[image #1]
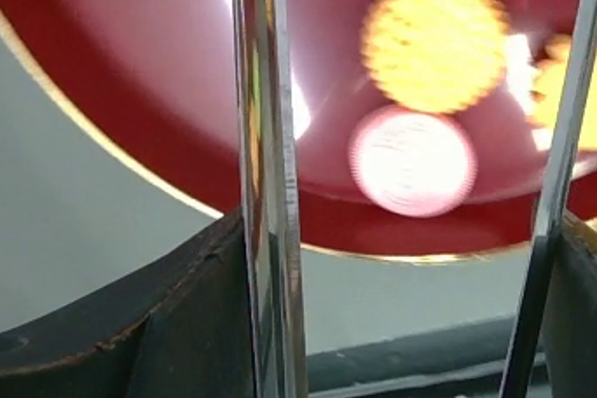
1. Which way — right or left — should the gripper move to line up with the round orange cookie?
right
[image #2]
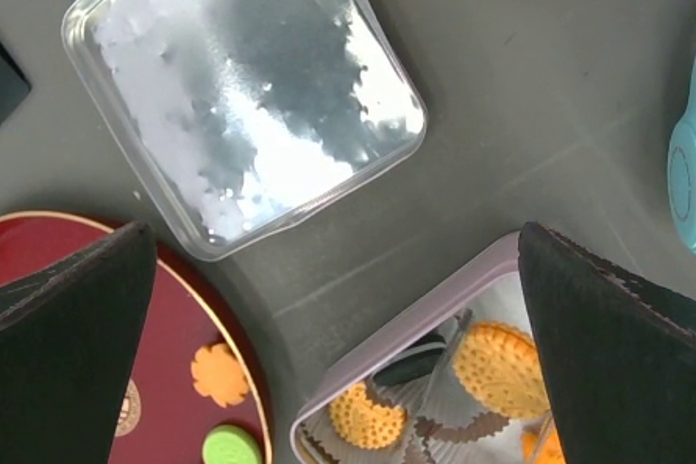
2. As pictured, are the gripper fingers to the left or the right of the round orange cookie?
right
